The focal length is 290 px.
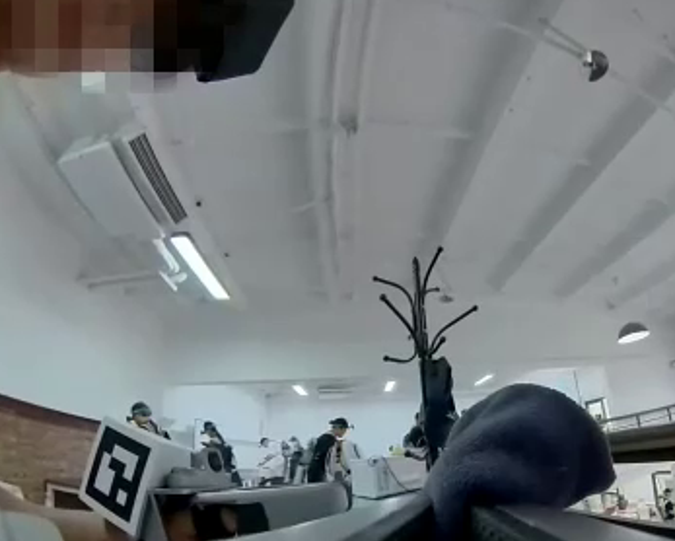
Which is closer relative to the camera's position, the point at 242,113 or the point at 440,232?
the point at 242,113

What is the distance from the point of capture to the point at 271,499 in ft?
0.546

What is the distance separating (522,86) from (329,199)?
2.512 metres

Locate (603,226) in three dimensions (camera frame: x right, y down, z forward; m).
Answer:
(4.124, -1.019, 3.578)

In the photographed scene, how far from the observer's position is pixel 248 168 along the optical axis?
367.8 centimetres

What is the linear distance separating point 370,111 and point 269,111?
39.64 inches

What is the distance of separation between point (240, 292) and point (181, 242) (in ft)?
6.699

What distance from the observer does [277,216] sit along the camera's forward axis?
426.5 cm

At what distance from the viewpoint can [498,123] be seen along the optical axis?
2.854m

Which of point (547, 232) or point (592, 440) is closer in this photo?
point (592, 440)

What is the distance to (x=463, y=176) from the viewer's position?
141.22 inches

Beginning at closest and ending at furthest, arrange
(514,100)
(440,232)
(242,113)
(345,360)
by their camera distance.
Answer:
(514,100), (242,113), (440,232), (345,360)

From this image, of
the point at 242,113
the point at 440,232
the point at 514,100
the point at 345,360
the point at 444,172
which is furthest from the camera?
the point at 345,360

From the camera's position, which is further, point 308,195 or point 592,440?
point 308,195

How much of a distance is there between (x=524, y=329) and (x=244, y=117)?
5.602 m

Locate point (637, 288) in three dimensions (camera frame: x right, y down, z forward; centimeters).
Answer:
(575.5, -4.4, 389.0)

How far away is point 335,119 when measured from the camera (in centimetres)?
301.8

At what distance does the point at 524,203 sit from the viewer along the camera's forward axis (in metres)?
3.773

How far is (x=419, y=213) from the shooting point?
13.542 ft

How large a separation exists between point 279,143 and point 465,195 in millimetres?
2304

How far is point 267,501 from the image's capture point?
0.543ft

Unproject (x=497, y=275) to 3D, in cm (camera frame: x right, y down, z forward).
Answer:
(291.3, -2.5, 499.7)

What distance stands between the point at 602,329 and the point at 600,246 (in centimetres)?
209.3
